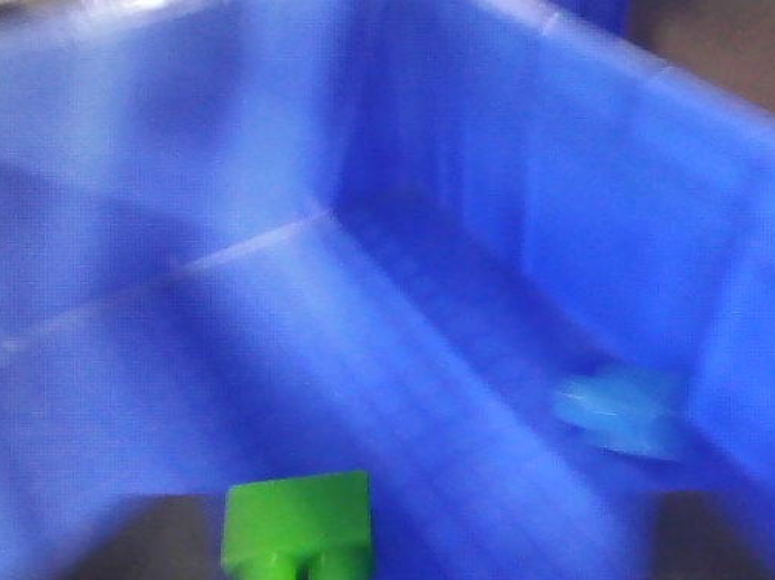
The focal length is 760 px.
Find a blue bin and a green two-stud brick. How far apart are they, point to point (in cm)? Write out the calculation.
Blue bin: pixel (272, 233), depth: about 52.9 cm
Green two-stud brick: pixel (295, 531), depth: about 34.3 cm
Difference in the image plane: about 16.3 cm
Depth difference = 52.9 - 34.3 = 18.6 cm
Total distance = sqrt(difference in the image plane^2 + depth difference^2) = sqrt(16.3^2 + 18.6^2) = 24.7 cm
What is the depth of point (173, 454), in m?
0.407
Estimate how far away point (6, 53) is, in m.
0.384
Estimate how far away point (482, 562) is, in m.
0.359
